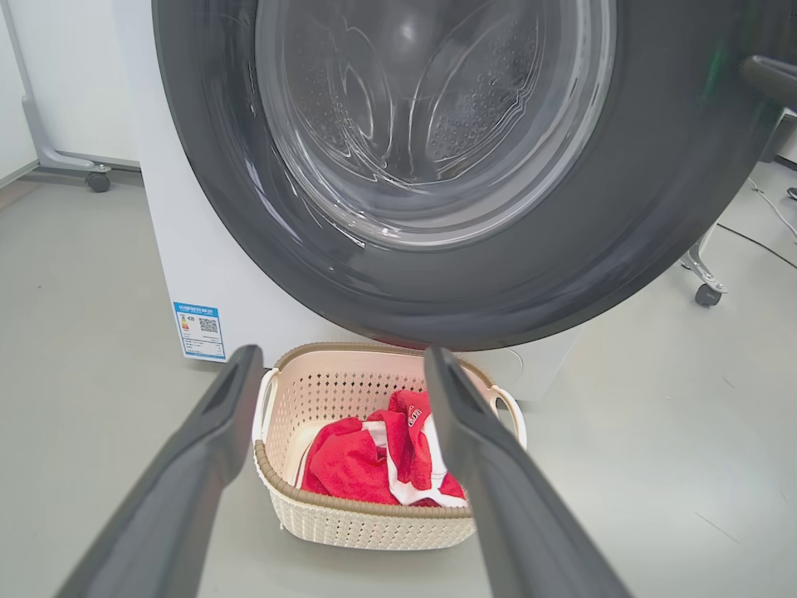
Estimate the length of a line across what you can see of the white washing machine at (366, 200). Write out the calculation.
Actual size ≈ 56.2 cm
Endpoints: (149, 200), (729, 200)
Size in pixels = 729 − 149 = 580 px
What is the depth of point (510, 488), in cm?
6.8
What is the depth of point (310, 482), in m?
0.500
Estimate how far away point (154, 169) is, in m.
0.482
